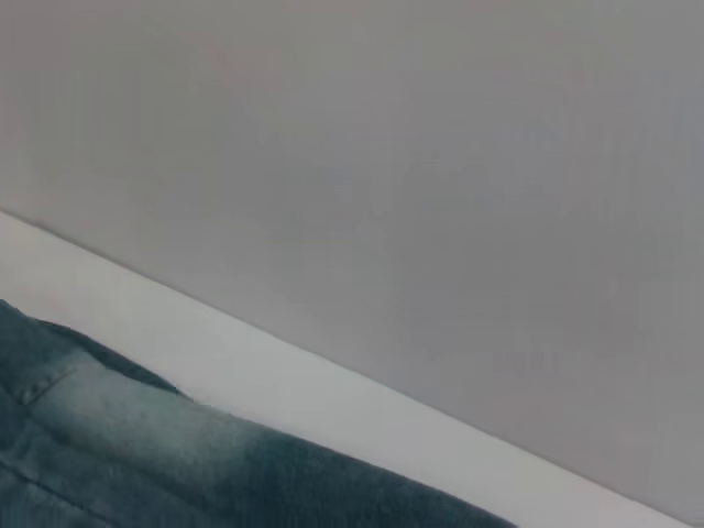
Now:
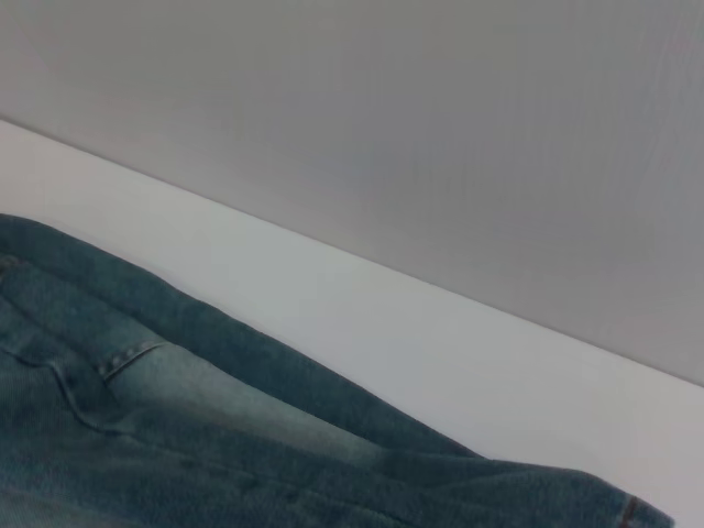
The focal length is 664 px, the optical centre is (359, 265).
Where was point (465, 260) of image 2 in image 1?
[476, 387]
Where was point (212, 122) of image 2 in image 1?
[262, 249]
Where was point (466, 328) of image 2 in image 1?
[474, 456]
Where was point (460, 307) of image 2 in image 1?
[469, 436]
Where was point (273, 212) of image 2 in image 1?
[304, 336]
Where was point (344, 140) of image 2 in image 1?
[372, 265]
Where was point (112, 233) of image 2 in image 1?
[157, 342]
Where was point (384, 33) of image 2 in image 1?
[411, 171]
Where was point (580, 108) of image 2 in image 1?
[574, 237]
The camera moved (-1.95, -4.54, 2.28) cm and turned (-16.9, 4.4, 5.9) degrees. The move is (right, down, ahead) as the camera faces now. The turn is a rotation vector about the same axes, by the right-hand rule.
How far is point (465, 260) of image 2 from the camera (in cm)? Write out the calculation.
In image 1: (476, 387)
Lens distortion: small
Corrected for the turn = (476, 387) rotated by (16.9, -4.4, -5.9) degrees = (425, 180)
Parallax in y = 180 - 260 = -80 px
Pixels from centre = 180 - 265 = -85 px
Depth = (focal length * move down - pixels from centre * move ahead) / parallax = (664 * (-4.54) - (-85) * 2.28) / (-80) = (-3014.56 - (-193.8)) / (-80) = -2820.76 / (-80) = 35.3 cm
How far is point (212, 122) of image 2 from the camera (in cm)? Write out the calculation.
In image 1: (262, 249)
Lens distortion: small
Corrected for the turn = (262, 249) rotated by (16.9, -4.4, -5.9) degrees = (191, 58)
Parallax in y = 58 - 122 = -64 px
Pixels from centre = 58 - 265 = -207 px
Depth = (focal length * move down - pixels from centre * move ahead) / parallax = (664 * (-4.54) - (-207) * 2.28) / (-64) = (-3014.56 - (-471.96)) / (-64) = -2542.6 / (-64) = 39.7 cm
